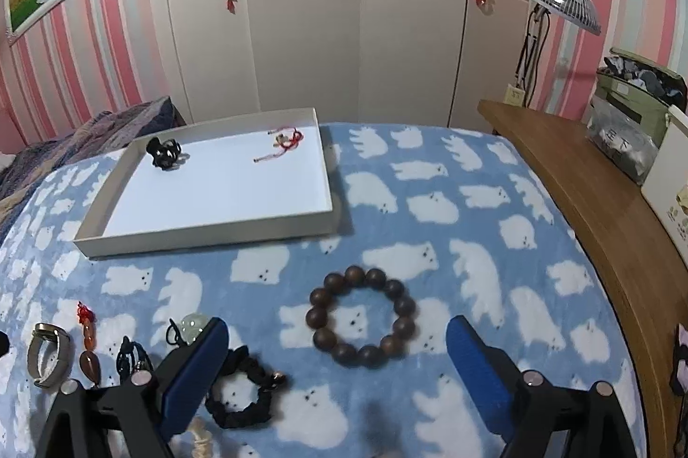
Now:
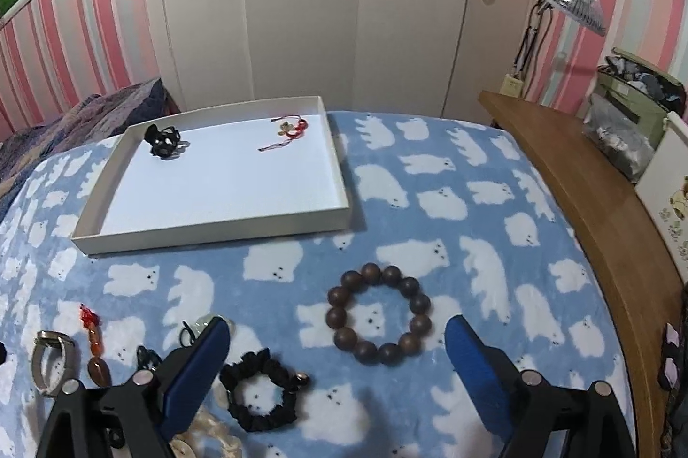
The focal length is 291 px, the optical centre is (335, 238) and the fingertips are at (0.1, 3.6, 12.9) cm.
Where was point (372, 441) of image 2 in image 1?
[348, 447]
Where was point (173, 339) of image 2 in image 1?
[160, 336]
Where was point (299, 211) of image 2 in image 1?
[286, 214]
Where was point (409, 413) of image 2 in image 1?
[390, 419]
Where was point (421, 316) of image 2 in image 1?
[404, 318]
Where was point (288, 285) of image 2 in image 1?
[272, 286]
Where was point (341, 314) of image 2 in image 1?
[321, 315]
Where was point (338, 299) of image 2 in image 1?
[320, 300]
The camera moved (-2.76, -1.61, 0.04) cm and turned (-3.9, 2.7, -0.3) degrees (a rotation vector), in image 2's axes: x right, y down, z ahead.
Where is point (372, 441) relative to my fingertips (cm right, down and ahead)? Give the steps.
Same point in image 1: (348, 447)
Lens distortion: too large to triangulate
Depth ≈ 18.1 cm
Right of the camera ≈ 2.8 cm
Down from the camera ≈ 15.6 cm
From the fingertips = (right, down, depth) - fingertips = (2.8, 15.6, 18.1) - (0.1, 3.6, 12.9) = (2.7, 12.0, 5.2) cm
Between the fingers? no
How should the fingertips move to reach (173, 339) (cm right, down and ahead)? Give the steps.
Same point in image 1: (160, 336)
Lens distortion: too large to triangulate
Depth ≈ 22.0 cm
Right of the camera ≈ -14.6 cm
Down from the camera ≈ 9.1 cm
From the fingertips = (right, down, depth) - fingertips = (-14.6, 9.1, 22.0) - (0.1, 3.6, 12.9) = (-14.7, 5.5, 9.1) cm
Between the fingers? no
